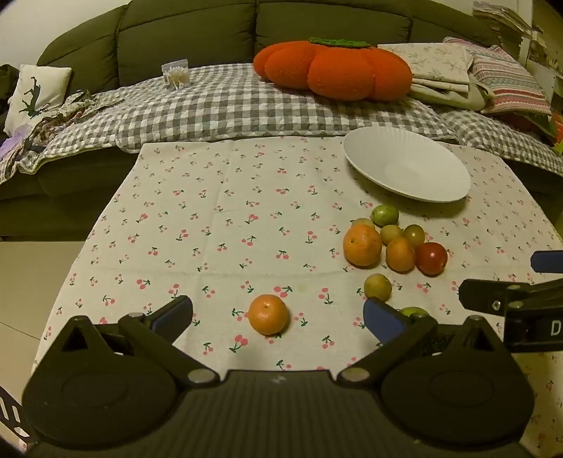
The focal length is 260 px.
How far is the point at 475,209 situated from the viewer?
0.33 metres

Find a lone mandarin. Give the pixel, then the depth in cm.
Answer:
[268,314], 21.4 cm

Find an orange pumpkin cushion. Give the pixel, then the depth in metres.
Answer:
[332, 68], 0.405 metres

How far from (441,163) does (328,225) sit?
0.25 m

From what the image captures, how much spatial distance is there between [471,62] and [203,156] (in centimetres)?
81.8

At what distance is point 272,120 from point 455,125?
48.3cm

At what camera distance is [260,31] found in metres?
0.75

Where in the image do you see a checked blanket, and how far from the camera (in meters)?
(225, 102), 0.461 meters

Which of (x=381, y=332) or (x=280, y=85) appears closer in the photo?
(x=381, y=332)

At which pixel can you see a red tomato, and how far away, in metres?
[431,258], 0.246 metres

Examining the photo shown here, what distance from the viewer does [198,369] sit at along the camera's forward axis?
2.50 inches

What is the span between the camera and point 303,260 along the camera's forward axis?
28.0 cm

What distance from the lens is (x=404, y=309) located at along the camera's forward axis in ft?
0.71

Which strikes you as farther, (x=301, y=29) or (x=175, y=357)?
(x=301, y=29)

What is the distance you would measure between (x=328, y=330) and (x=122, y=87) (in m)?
1.05

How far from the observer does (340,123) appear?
45.6 cm

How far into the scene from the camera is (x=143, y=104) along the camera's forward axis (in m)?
0.48

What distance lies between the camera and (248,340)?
220 millimetres

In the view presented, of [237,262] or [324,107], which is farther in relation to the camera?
[324,107]

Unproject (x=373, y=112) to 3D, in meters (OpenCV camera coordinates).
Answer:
(0.195, -0.254, 0.470)

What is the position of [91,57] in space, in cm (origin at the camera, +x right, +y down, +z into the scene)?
(-79.2, -76.0, 69.4)

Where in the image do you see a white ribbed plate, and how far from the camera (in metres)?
(408, 163), 0.402 metres
